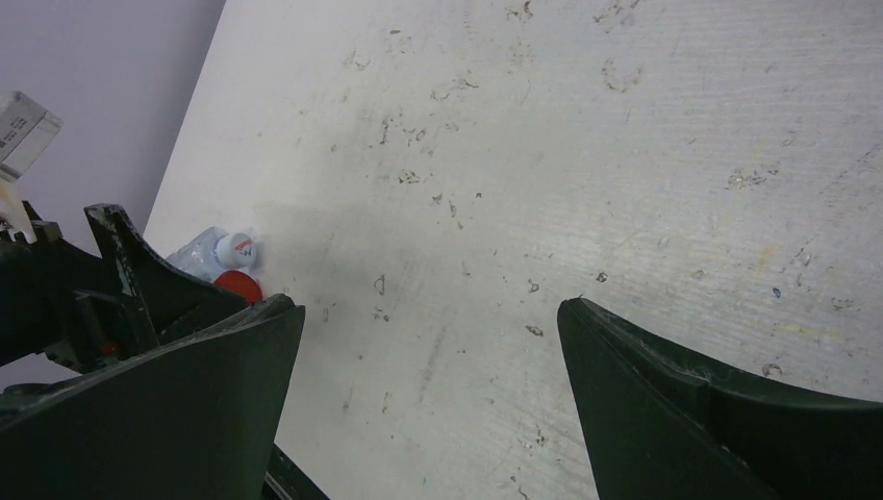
hmm, the white cap... left of my hand or right? Return JSON.
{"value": "left"}
Tool tip moves 7.6 centimetres along its heading. Still short of the white cap afterwards? Return JSON.
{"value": true}
